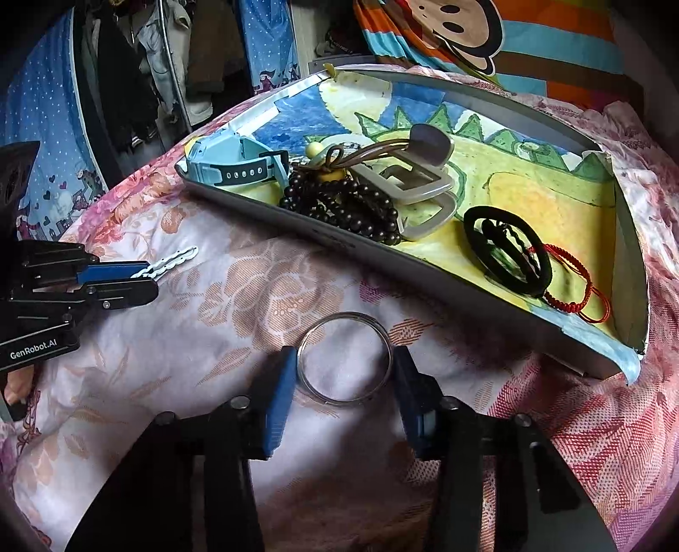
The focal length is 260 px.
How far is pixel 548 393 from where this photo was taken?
0.286 ft

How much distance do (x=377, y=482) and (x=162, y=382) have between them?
11.4 cm

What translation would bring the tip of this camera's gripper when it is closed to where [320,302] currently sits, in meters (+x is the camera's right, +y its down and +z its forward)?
(-0.011, -0.029, -0.004)

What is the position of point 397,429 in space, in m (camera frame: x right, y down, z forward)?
(0.023, 0.059, 0.095)

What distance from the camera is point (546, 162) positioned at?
6.25 inches

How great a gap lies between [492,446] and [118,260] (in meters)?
0.26

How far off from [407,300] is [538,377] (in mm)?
81

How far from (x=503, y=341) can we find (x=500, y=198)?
10.1cm

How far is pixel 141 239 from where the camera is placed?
0.17 m

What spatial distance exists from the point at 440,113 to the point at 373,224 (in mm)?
199

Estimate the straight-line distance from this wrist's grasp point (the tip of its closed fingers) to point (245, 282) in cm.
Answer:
6.4

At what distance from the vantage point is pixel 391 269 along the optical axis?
11.3 centimetres

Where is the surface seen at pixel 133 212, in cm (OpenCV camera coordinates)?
(-20.8, -7.4, 19.2)

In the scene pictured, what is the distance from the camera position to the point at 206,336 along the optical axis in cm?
12.0

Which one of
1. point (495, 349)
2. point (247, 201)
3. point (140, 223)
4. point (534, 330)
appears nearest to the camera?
point (534, 330)

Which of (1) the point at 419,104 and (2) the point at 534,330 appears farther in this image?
(1) the point at 419,104

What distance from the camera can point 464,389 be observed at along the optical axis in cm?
10.1

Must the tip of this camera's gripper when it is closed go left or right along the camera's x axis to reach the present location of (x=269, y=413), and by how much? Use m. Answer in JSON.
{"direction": "left", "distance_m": 0.024}

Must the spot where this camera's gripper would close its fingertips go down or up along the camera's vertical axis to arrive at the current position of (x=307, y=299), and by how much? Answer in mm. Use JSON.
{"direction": "up", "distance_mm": 30}

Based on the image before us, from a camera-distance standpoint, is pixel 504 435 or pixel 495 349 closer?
pixel 504 435

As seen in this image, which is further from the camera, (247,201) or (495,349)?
(247,201)

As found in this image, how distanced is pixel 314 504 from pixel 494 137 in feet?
0.98

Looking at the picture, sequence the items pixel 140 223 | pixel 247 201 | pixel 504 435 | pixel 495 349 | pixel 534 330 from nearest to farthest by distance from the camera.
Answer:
pixel 504 435 < pixel 534 330 < pixel 495 349 < pixel 247 201 < pixel 140 223

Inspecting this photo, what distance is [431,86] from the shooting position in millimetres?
220

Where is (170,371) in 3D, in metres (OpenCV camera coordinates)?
(-0.090, 0.045, 0.111)

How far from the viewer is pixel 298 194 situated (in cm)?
13.7

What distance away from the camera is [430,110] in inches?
8.62
